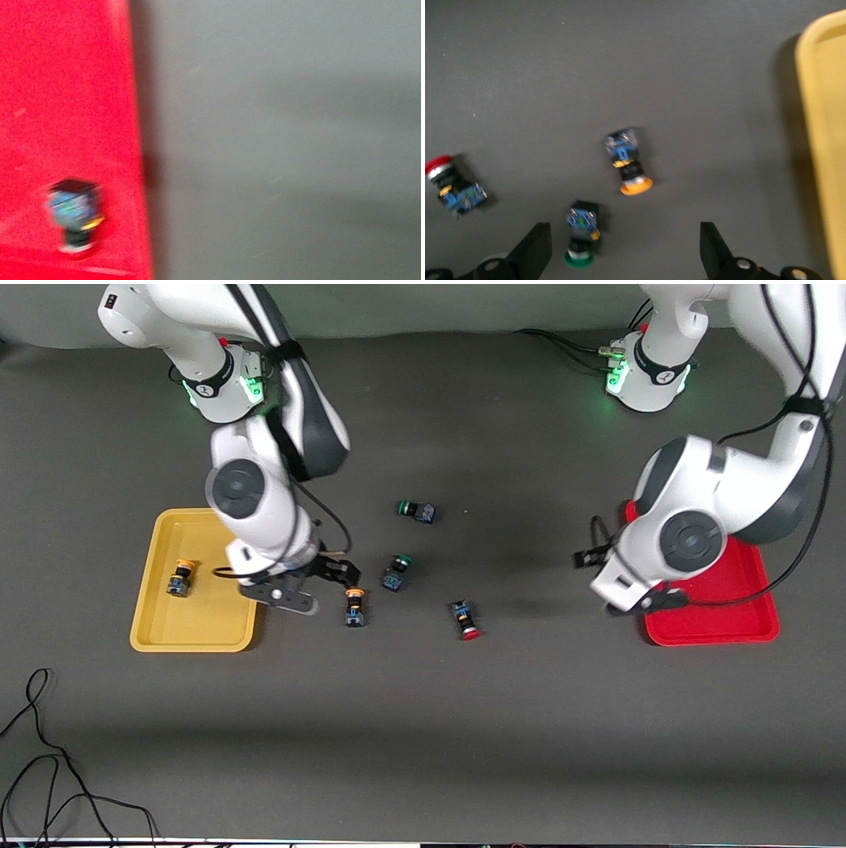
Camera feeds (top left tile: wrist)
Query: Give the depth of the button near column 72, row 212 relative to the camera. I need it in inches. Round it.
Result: ~13 in
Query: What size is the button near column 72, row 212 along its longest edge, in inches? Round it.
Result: ~3 in
